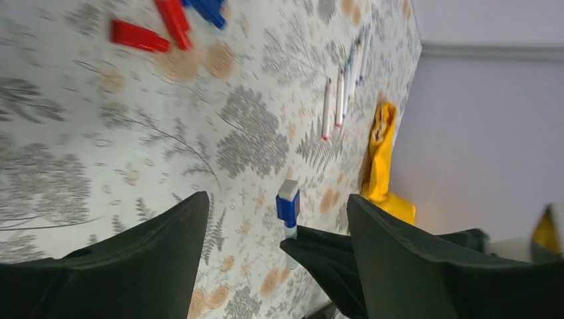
I'm wondering whether the red cap at (132,36) is less wide than 3 cm.
1) Yes
2) No
1
Range to the white pen at (330,103)?
1) 127 cm
2) 60 cm
3) 41 cm
4) 87 cm
3
